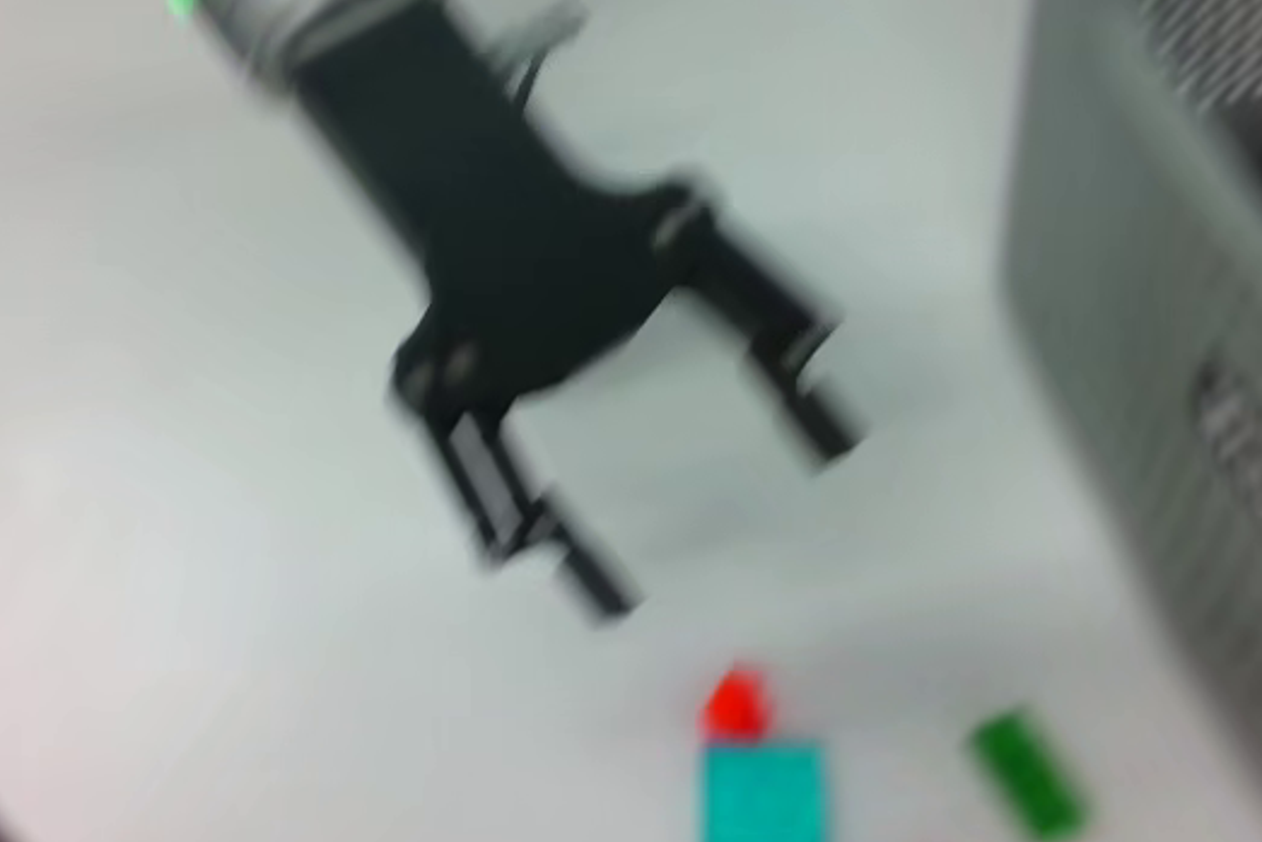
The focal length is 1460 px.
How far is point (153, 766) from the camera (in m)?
0.40
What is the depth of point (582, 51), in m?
0.56
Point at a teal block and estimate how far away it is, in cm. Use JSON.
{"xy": [763, 792], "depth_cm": 37.0}
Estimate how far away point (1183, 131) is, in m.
0.30
